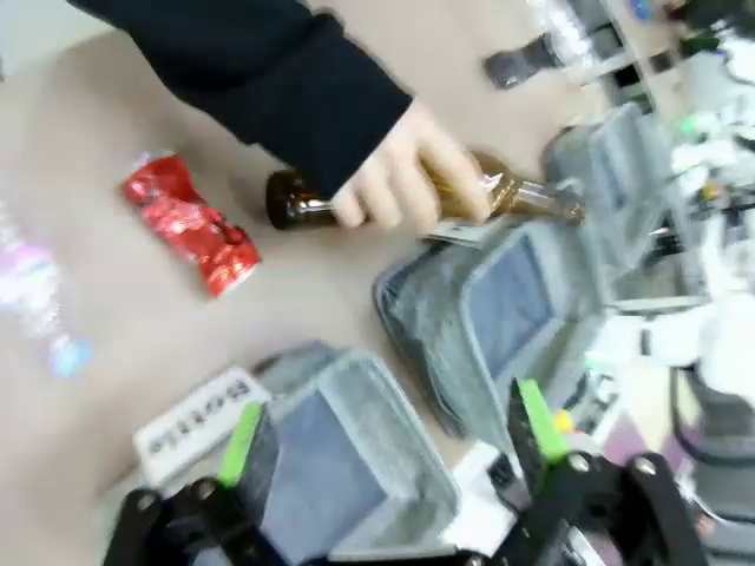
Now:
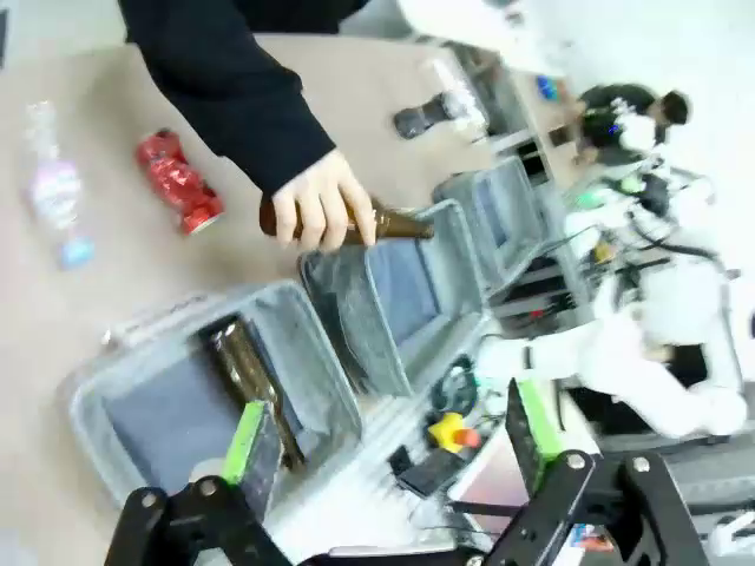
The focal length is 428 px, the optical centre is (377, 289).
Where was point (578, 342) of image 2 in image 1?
[701, 329]
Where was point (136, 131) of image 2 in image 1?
[123, 157]
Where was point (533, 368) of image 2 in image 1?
[649, 354]
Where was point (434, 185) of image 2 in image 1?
[543, 144]
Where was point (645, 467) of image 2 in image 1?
on the gripper
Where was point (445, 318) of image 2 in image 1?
[559, 323]
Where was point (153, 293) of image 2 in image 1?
[181, 376]
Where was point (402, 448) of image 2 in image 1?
[502, 453]
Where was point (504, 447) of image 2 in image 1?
[610, 436]
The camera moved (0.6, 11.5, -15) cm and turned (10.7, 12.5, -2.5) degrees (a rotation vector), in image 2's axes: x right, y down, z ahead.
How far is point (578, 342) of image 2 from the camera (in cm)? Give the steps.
In image 1: (701, 329)
Lens distortion: too large to triangulate
Depth ≈ 91.2 cm
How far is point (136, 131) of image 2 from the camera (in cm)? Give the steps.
In image 1: (123, 157)
Lens distortion: too large to triangulate
Depth ≈ 41.7 cm
